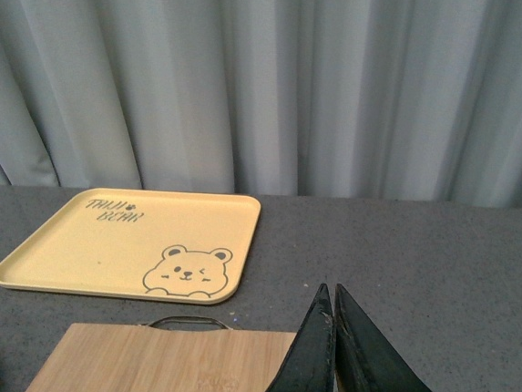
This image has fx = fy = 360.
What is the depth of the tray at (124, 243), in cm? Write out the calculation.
Physical size ≈ 30.6 cm
Opposite edges: (29, 237), (247, 251)
Size in the image = √((247 − 29)² + (251 − 237)²) = 218 px
Depth = focal length × physical size ÷ size in the image = 360 × 30.6 ÷ 218 = 50.5 cm
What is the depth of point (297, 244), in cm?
51.5
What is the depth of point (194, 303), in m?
0.410
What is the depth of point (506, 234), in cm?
53.9
